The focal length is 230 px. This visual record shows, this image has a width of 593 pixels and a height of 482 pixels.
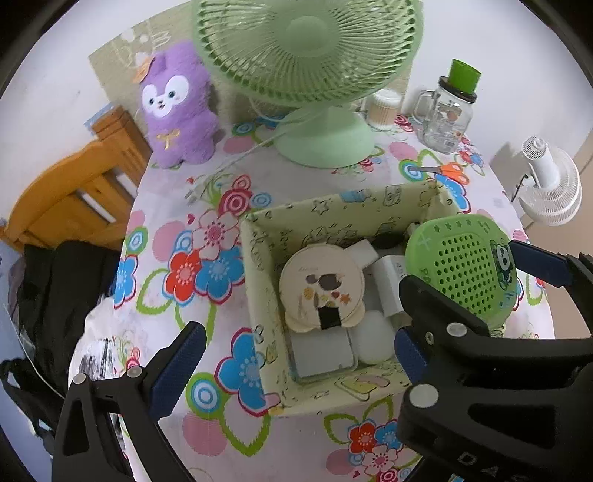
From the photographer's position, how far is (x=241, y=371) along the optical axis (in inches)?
8.50

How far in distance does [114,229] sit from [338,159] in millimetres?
683

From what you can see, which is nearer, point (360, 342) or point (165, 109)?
point (360, 342)

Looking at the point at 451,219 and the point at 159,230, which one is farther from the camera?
the point at 159,230

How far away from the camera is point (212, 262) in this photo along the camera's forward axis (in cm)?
26.8

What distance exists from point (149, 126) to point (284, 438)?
473 mm

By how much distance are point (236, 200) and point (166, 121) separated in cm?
17.8

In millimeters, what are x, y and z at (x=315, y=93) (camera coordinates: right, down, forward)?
(17, -168, 186)

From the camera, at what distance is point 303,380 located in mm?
180

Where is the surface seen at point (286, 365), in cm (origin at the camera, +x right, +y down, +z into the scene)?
(-1.0, 8.4, 16.6)

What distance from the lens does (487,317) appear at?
3.69 inches

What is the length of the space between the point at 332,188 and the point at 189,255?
213 mm

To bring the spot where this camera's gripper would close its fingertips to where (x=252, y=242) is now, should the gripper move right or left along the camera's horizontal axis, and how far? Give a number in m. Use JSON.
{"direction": "left", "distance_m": 0.034}

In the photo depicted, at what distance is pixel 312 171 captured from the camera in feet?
1.047

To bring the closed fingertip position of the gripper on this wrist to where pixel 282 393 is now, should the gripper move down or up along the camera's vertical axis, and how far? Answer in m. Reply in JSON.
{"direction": "down", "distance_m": 0.055}

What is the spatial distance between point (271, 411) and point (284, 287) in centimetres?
10.5

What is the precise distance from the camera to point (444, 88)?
229 millimetres

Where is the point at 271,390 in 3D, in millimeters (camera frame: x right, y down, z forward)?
(-17, 82, 124)

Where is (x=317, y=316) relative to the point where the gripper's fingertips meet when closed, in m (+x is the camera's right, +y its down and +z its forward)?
(0.016, 0.014, 0.056)

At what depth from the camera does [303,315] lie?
0.619 ft

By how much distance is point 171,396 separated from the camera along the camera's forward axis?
0.070 meters

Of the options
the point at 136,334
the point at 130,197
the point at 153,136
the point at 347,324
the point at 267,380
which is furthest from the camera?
the point at 130,197

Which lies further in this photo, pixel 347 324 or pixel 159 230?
pixel 159 230

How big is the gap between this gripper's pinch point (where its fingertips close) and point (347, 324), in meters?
0.071

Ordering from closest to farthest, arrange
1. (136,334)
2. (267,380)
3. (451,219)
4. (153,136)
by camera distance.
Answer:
(451,219)
(267,380)
(136,334)
(153,136)

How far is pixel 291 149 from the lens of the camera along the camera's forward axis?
327 mm

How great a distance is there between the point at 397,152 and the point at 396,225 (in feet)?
0.638
